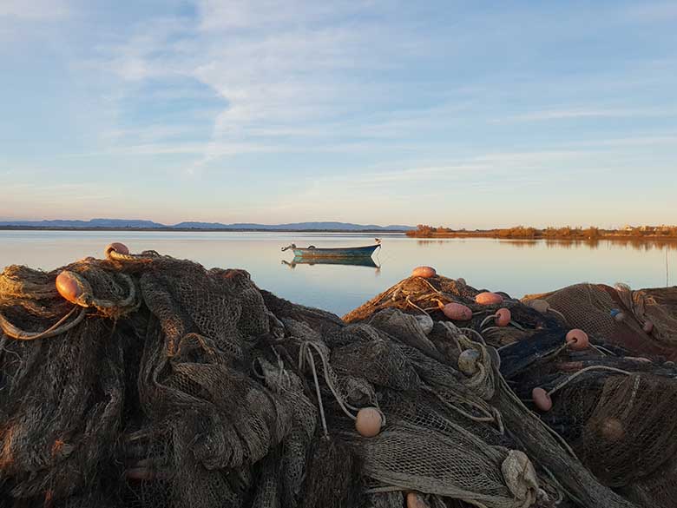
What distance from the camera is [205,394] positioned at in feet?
7.11

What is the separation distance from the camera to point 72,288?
2.25m

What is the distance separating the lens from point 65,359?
87.0 inches

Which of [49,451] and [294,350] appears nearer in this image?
[49,451]

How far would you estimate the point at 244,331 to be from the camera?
8.71 feet

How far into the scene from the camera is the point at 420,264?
1078 inches

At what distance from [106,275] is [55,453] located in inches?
33.2

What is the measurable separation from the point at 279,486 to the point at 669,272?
71.4 feet

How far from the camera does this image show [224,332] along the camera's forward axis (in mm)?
2461

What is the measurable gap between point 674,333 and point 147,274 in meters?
4.63

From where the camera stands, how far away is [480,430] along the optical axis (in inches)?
99.7

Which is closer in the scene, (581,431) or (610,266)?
(581,431)

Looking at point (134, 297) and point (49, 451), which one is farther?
point (134, 297)

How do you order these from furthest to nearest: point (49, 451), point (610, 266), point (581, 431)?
point (610, 266)
point (581, 431)
point (49, 451)

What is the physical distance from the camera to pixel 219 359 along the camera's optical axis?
2.26m

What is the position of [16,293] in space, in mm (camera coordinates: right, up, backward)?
(-1429, -173, -2375)

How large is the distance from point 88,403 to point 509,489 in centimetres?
177

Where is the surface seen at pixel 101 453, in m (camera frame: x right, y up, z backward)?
(-0.87, -0.74, -1.98)

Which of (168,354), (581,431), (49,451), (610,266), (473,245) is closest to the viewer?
(49,451)

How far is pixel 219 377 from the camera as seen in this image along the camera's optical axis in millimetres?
2158

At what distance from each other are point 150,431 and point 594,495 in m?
2.04

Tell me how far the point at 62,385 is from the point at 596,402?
2.62 metres

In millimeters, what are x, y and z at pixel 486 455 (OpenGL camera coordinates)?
(650, -884, -2352)
